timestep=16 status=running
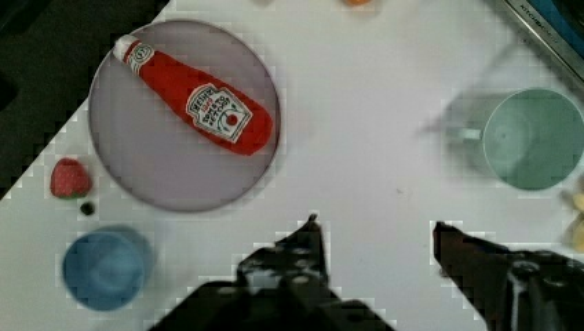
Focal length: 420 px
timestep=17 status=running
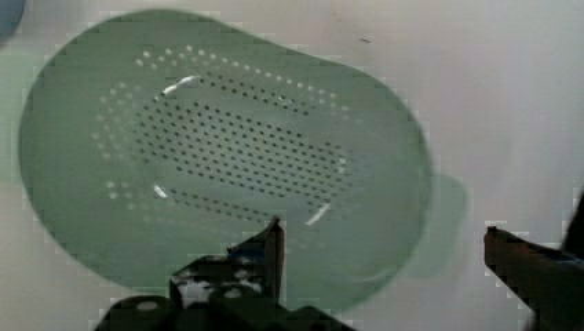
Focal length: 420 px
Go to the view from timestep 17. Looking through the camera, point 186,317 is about 99 millimetres away.
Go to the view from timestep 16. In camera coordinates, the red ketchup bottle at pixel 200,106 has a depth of 509 millimetres.
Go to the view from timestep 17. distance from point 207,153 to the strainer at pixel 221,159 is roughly 10 millimetres
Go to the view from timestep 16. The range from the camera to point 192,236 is 572 millimetres.
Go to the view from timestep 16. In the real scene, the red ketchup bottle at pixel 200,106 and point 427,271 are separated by 370 millimetres, point to point.
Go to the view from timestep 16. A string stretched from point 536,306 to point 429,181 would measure 485 millimetres.
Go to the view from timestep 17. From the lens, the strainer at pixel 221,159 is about 286 millimetres away.
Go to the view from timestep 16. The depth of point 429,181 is 583 millimetres.
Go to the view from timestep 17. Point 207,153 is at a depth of 286 millimetres.
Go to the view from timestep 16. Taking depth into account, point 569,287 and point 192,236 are 516 millimetres apart.
